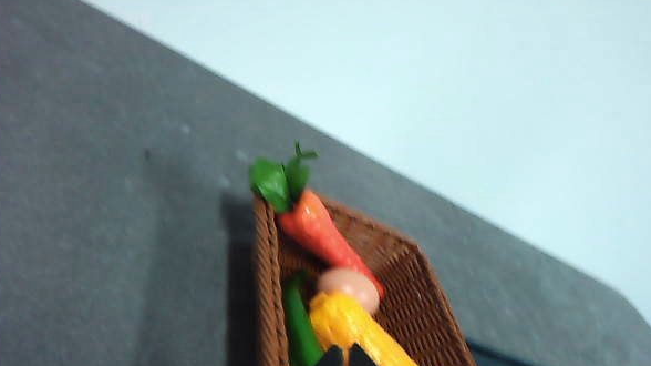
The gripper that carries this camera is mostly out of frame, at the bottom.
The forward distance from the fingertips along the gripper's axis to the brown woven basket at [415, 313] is 31.1cm.
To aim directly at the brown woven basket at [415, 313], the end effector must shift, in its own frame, down.
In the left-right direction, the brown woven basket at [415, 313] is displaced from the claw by 6.4cm right.
